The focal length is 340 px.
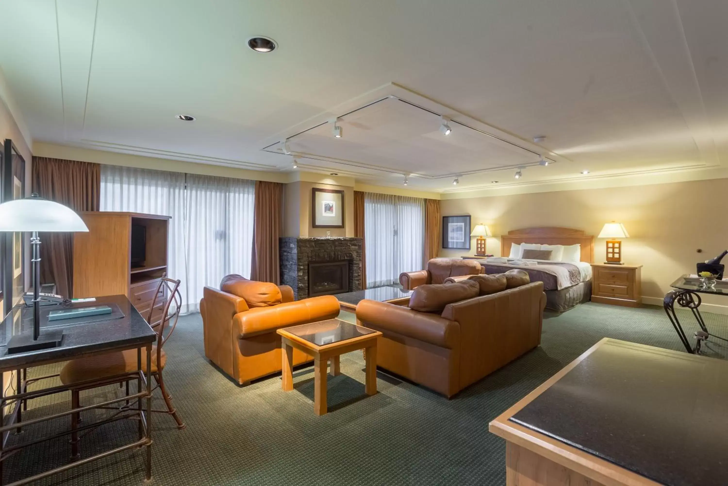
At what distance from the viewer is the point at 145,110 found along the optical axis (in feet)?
10.3

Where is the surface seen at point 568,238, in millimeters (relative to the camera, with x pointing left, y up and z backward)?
(-4209, 83, -7090)

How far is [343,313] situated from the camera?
17.6 ft

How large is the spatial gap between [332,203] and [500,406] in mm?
4910

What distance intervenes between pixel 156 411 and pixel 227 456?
705 millimetres

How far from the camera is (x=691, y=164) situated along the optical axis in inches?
213

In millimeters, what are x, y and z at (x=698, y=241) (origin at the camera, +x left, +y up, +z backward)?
(-5509, 18, -5660)

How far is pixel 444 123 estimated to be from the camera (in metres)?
3.35

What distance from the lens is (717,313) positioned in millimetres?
5398

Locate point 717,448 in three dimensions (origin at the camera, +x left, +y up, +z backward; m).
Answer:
(-0.74, -0.43, -0.72)

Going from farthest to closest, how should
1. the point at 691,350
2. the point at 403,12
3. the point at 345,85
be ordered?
the point at 691,350
the point at 345,85
the point at 403,12

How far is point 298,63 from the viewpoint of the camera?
89.9 inches

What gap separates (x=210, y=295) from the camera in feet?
10.8

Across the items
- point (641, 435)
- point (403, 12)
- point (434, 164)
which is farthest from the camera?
point (434, 164)

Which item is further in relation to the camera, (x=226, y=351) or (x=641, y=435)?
(x=226, y=351)

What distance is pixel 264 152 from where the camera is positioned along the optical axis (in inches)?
192

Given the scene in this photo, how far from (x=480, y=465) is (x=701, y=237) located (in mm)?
6251

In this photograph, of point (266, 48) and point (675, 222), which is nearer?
point (266, 48)

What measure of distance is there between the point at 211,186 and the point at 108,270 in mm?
2172

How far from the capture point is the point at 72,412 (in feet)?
5.83

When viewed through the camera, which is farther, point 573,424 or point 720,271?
point 720,271

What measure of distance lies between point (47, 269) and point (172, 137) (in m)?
2.23

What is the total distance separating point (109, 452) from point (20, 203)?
4.25 feet
